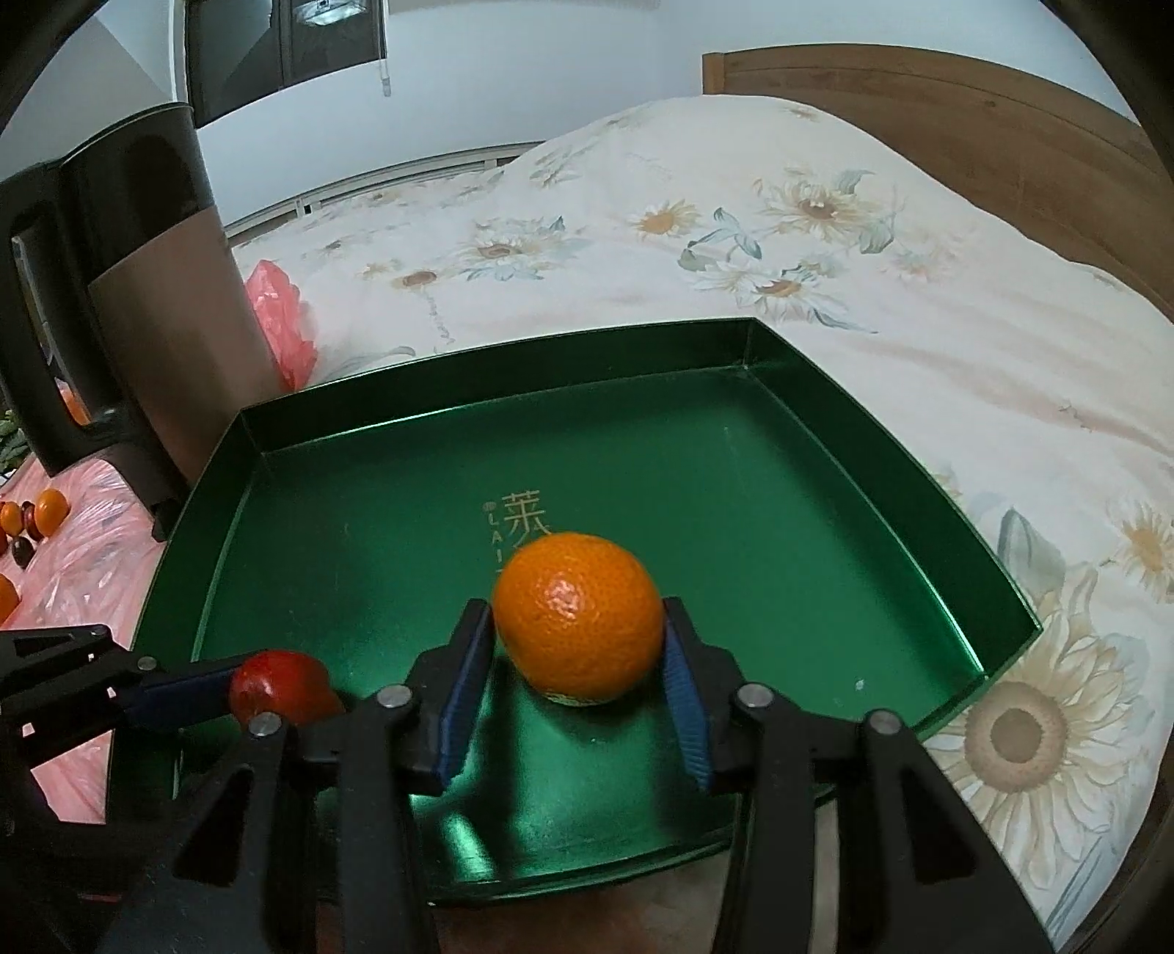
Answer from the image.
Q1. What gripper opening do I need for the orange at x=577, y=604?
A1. Roughly 3.8 cm

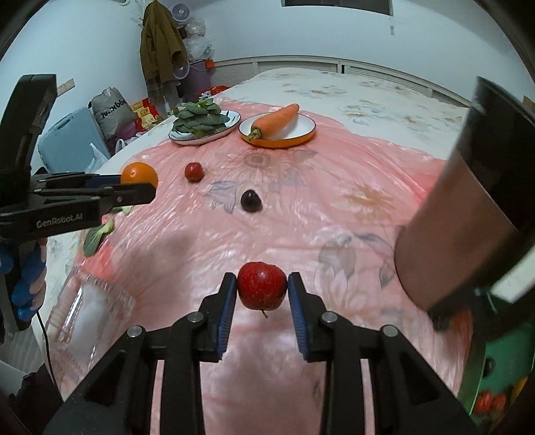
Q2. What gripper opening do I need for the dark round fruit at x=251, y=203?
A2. Roughly 2.7 cm

